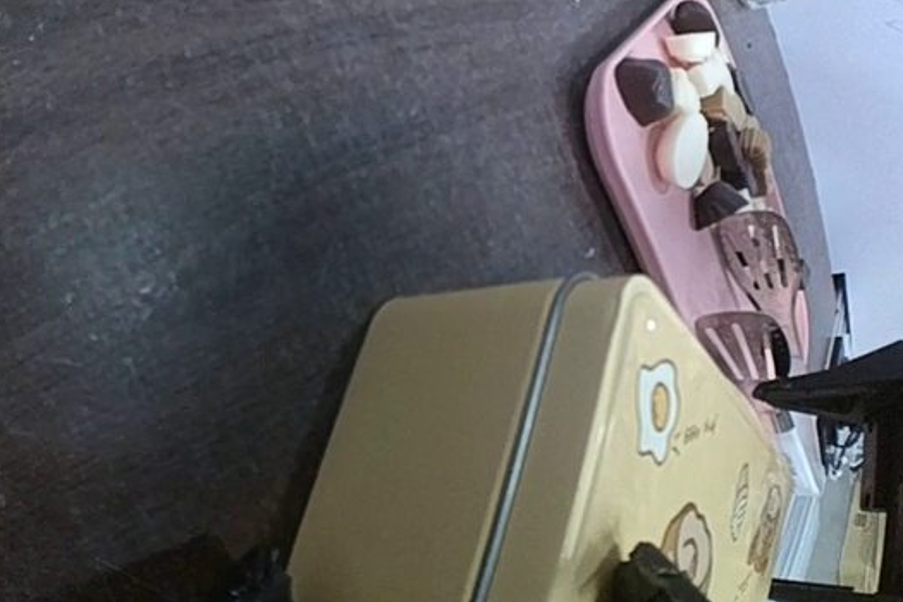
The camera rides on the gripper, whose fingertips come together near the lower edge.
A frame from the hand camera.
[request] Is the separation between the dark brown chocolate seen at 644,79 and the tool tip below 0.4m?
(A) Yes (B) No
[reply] A
